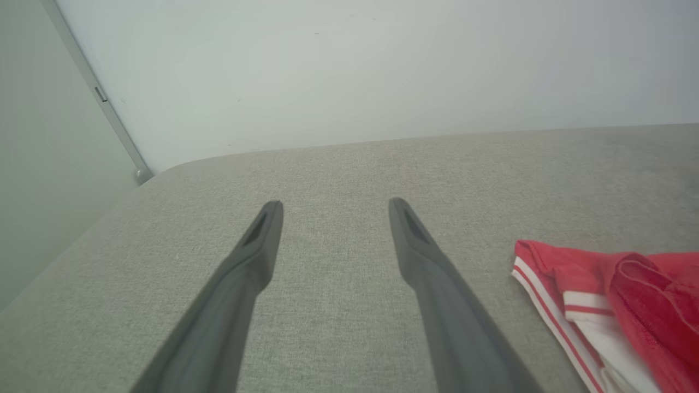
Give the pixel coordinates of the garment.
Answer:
[600, 294]

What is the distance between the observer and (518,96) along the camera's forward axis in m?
0.584

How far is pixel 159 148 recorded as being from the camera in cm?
74.7

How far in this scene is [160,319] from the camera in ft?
0.681

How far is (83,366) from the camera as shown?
183 mm

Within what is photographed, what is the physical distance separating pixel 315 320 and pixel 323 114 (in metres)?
0.529

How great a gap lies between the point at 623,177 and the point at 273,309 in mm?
389

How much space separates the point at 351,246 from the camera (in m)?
0.247

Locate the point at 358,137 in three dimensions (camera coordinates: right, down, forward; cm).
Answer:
(2.3, -12.9, 66.8)

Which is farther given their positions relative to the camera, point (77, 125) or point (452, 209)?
point (77, 125)

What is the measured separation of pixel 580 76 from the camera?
1.803ft

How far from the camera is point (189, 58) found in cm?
59.3

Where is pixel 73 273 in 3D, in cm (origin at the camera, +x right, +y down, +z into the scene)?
(-29.7, 9.2, 27.0)

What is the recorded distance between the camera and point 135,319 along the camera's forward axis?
0.210m

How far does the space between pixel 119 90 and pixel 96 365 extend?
2.372 feet

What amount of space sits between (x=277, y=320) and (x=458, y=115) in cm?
58.8

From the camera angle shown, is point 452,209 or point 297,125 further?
point 297,125

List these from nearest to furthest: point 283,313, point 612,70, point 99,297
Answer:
point 283,313 → point 99,297 → point 612,70
